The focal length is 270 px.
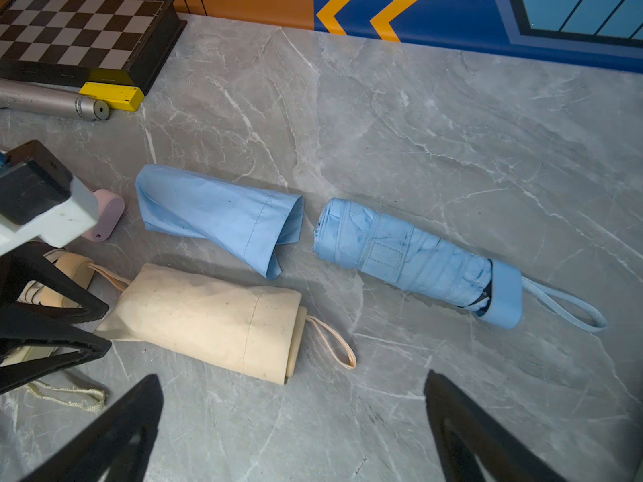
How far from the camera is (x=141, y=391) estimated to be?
8.0 centimetres

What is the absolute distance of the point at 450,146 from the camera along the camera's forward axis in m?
0.328

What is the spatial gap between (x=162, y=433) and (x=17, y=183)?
211 mm

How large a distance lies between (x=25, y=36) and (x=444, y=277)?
2.202 feet

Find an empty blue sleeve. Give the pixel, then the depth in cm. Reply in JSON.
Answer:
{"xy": [216, 217], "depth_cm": 25.3}

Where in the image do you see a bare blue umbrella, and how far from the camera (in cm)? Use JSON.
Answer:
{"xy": [408, 255], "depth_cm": 23.9}

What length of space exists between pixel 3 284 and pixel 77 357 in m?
0.071

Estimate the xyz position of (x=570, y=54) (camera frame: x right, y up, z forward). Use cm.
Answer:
(32.7, 23.1, 38.9)

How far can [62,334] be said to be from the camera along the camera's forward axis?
0.560 ft

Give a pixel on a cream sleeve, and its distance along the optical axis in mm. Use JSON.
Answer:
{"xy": [205, 317], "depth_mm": 223}

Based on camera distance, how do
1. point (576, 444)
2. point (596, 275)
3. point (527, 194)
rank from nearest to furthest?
point (576, 444), point (596, 275), point (527, 194)

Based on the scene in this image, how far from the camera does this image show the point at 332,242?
9.67 inches

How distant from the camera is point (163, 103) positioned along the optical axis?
14.48 inches

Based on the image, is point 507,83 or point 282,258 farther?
point 507,83

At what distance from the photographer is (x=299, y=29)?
417mm

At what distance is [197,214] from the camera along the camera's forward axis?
0.256m

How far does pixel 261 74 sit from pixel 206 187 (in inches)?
8.54

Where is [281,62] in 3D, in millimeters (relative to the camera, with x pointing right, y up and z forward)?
(-61, 246, 391)

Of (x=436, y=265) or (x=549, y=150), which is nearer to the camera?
(x=436, y=265)

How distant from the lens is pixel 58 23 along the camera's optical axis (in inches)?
15.16
